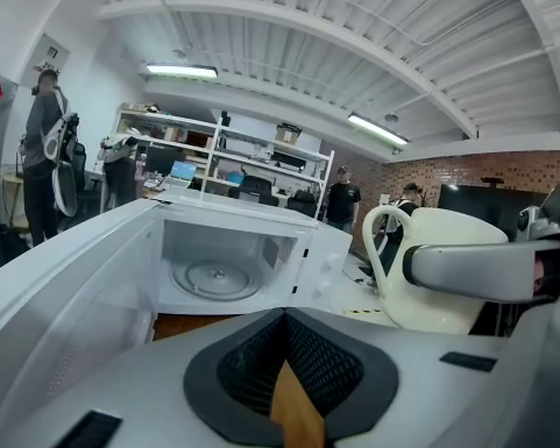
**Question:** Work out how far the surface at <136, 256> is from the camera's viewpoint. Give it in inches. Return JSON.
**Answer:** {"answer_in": 7.2}

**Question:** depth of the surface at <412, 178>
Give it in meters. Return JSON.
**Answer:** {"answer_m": 2.835}

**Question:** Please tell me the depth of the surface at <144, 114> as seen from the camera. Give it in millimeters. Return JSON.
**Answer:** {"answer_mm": 2184}

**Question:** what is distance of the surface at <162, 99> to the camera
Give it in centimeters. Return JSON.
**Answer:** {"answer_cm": 283.7}

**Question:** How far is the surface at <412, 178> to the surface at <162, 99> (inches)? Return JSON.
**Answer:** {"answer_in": 211.7}

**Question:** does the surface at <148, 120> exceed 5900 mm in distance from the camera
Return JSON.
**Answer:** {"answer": false}

